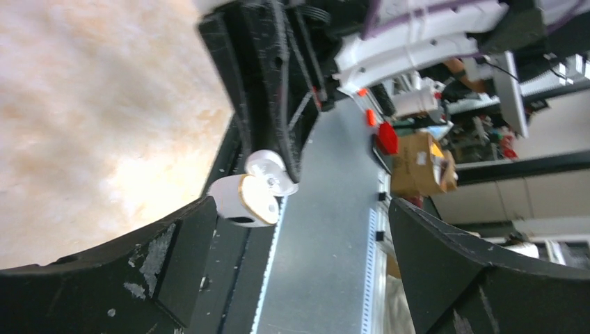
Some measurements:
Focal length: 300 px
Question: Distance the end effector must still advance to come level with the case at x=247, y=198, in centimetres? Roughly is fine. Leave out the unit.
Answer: 2

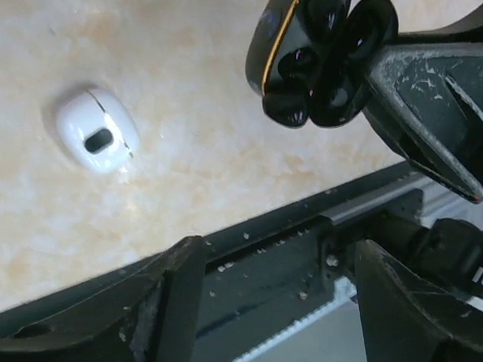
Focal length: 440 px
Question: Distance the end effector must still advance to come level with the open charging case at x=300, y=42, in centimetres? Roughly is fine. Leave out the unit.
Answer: 7

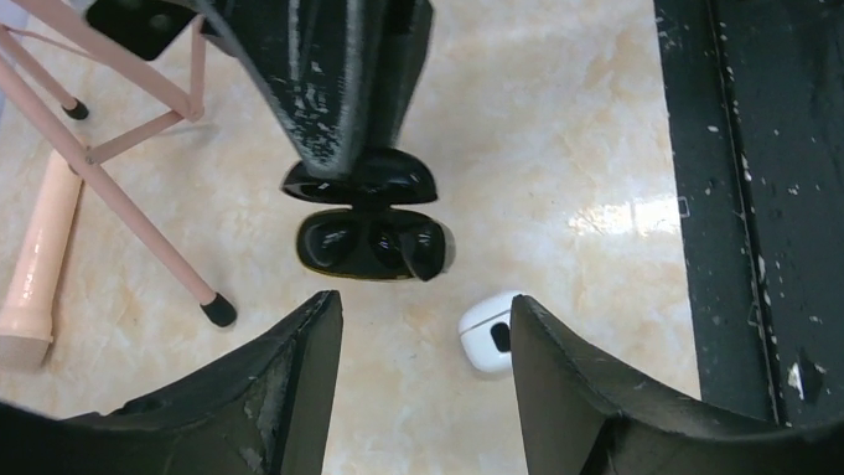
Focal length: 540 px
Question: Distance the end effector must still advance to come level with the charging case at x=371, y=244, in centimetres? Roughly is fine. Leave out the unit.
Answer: 3

